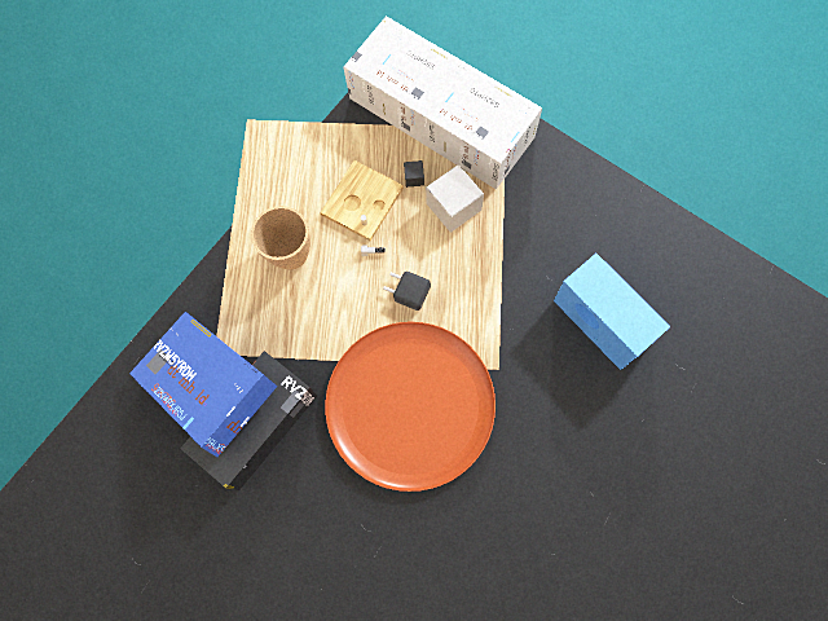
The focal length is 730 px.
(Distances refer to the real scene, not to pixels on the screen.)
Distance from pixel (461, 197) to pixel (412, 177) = 74 mm
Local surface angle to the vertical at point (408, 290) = 90 degrees
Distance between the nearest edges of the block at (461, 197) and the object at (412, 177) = 21 mm
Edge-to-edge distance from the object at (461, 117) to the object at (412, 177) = 28 mm
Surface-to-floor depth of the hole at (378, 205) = 6 mm
